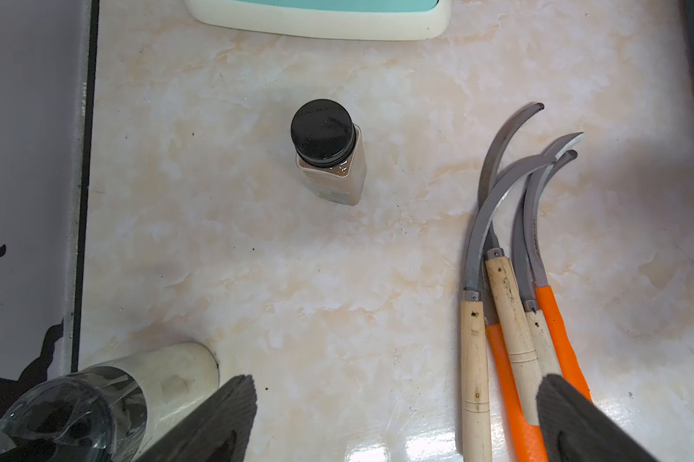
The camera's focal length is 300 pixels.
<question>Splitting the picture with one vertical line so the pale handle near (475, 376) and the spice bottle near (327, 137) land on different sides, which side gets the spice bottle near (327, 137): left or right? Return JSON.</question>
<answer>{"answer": "left"}</answer>
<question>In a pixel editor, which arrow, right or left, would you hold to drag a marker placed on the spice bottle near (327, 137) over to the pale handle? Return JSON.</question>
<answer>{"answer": "right"}</answer>
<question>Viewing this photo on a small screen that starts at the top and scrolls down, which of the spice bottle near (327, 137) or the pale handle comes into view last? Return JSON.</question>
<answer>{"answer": "the pale handle"}</answer>
